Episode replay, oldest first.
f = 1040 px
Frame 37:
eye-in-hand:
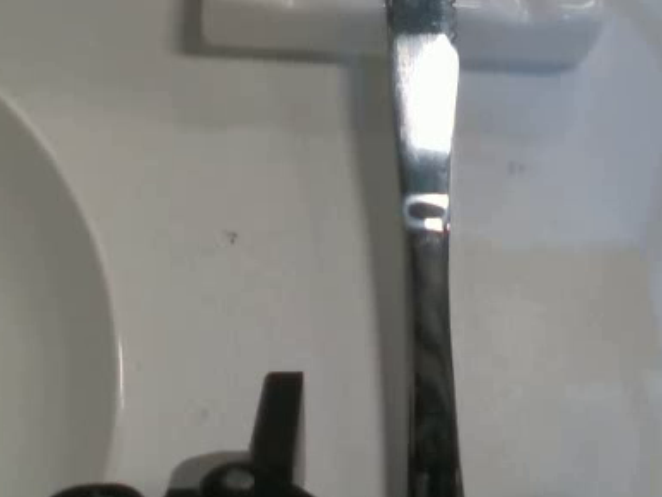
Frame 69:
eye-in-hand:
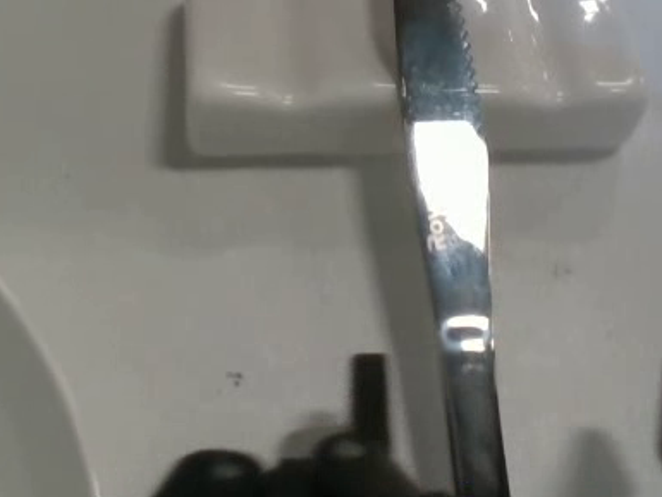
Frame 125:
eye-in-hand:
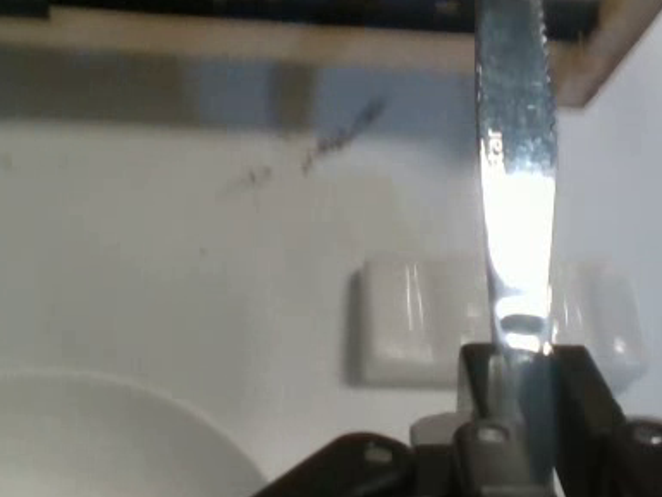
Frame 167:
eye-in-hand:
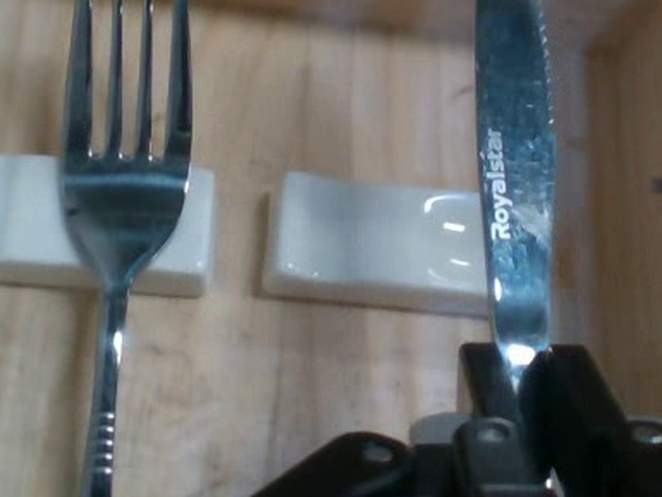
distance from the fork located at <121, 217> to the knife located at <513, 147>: 0.112 m
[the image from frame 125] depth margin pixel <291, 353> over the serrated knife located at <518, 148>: 0.192 m
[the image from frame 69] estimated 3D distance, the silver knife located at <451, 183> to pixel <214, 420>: 0.071 m
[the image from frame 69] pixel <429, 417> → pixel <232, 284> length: 0.051 m
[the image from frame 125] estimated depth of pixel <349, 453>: 0.138 m
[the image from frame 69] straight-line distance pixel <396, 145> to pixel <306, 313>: 0.045 m
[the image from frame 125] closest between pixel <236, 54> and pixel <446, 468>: pixel <446, 468>
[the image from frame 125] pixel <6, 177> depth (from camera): 0.386 m
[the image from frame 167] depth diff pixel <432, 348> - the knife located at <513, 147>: 0.095 m
